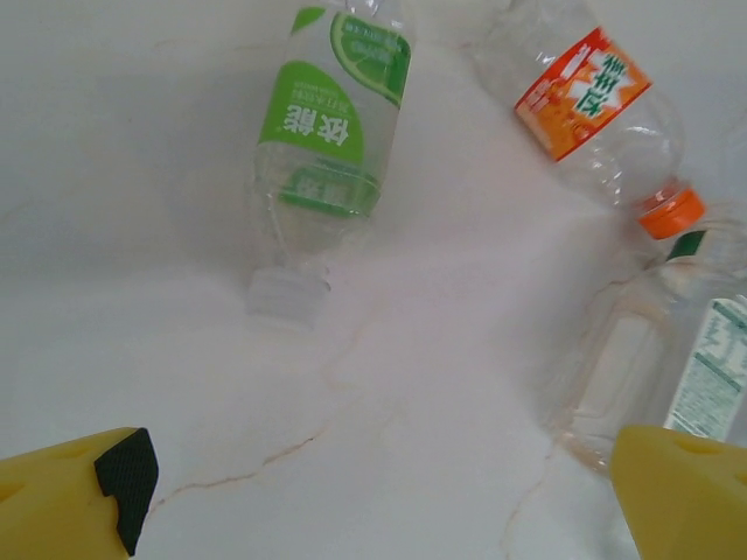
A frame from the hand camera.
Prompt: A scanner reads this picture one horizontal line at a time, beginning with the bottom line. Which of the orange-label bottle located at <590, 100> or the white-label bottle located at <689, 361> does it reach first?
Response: The white-label bottle.

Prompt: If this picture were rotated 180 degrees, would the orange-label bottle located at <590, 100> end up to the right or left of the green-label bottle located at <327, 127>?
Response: Left.

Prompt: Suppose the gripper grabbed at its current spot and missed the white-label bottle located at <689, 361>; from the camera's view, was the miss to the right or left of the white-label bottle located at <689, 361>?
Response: Left.

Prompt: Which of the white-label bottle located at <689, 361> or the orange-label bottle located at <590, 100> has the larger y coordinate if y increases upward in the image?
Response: The orange-label bottle.

